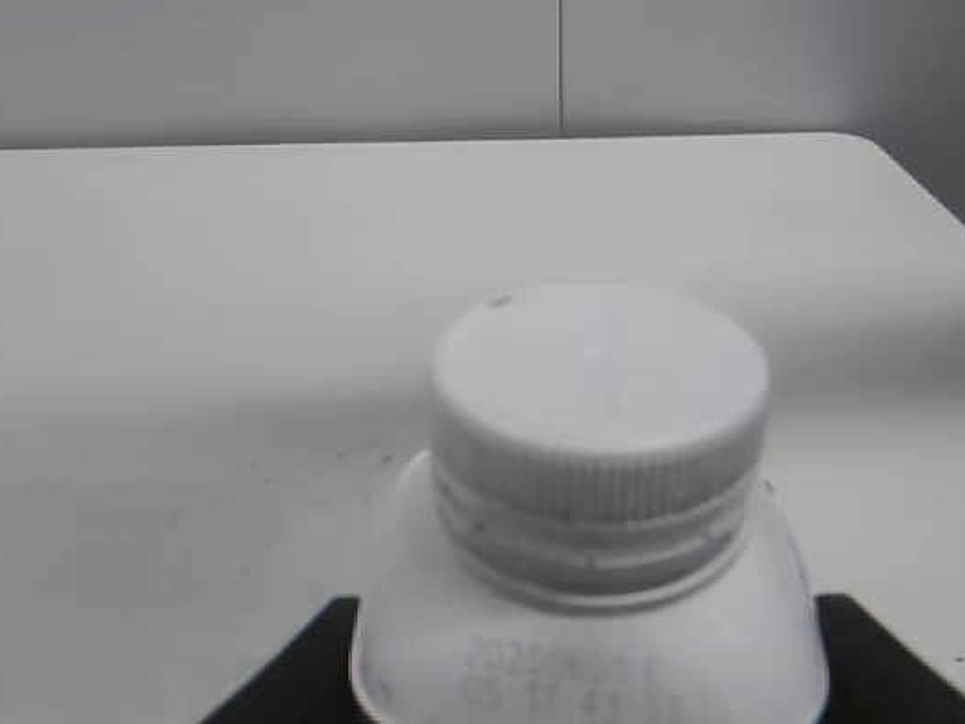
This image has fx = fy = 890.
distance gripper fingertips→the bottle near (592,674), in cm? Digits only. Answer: 2.5
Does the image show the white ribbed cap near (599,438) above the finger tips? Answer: yes
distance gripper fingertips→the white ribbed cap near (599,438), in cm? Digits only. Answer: 4.4
